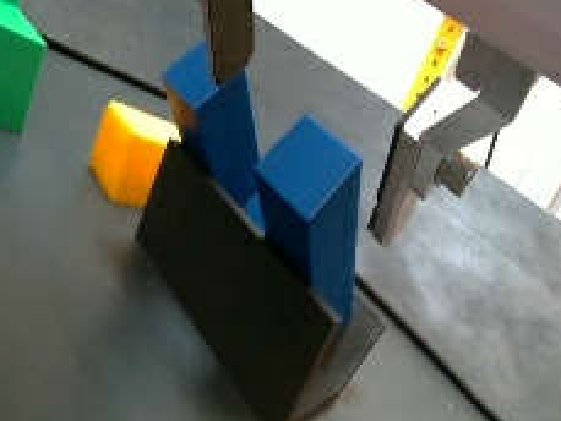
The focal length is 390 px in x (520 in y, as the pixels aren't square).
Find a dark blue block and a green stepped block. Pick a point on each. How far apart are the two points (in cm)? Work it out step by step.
Dark blue block: pixel (309, 184), depth: about 14.3 cm
Green stepped block: pixel (6, 50), depth: about 20.9 cm
Difference in the image plane: about 17.2 cm
Depth difference = 20.9 - 14.3 = 6.6 cm
Straight-line distance = sqrt(difference in the image plane^2 + depth difference^2) = sqrt(17.2^2 + 6.6^2) = 18.4 cm
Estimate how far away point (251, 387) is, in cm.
16.9
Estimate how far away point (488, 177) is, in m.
0.441
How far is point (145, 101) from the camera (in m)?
0.465
